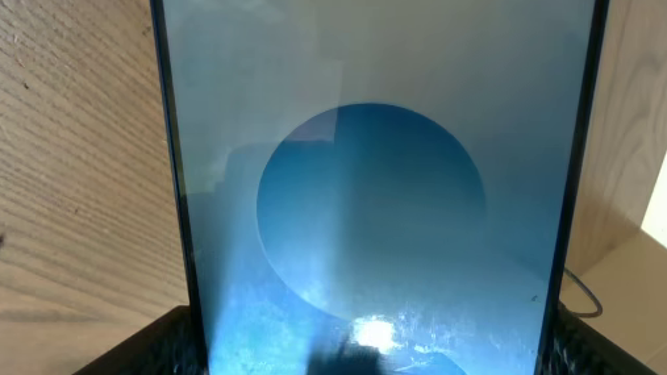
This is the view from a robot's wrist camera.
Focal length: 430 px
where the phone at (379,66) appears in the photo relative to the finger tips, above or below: above
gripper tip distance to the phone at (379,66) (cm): 6
